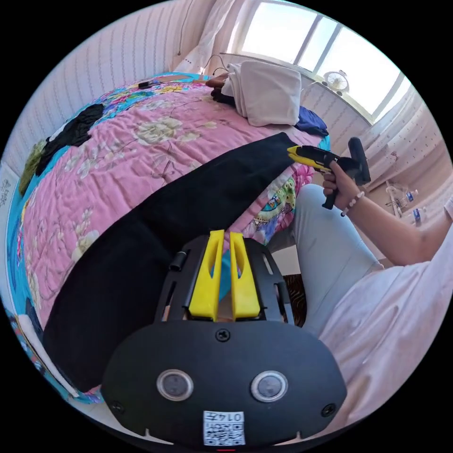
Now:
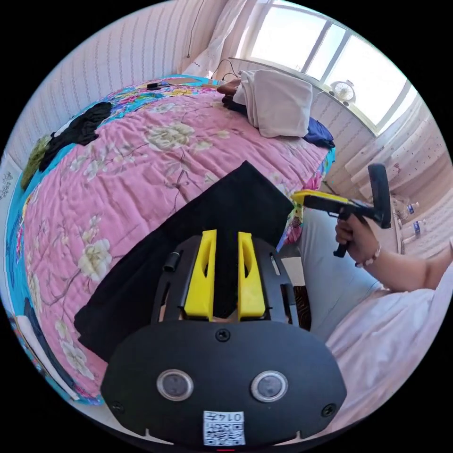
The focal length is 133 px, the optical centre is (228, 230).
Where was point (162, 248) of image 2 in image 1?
[146, 234]
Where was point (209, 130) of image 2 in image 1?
[196, 122]
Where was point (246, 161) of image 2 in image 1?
[232, 149]
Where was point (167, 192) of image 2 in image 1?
[153, 182]
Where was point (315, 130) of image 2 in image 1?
[307, 119]
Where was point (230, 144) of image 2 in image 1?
[217, 134]
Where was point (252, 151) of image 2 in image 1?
[239, 139]
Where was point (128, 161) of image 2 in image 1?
[118, 156]
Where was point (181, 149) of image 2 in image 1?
[168, 141]
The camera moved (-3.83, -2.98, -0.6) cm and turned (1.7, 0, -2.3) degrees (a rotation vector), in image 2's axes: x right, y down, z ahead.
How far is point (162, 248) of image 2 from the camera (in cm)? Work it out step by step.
Match in image 1: (146, 234)
Lens distortion: too large to triangulate
Estimated depth ~ 27.9 cm
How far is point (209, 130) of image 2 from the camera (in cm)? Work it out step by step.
Match in image 1: (196, 122)
Lens distortion: too large to triangulate
Estimated depth ~ 48.4 cm
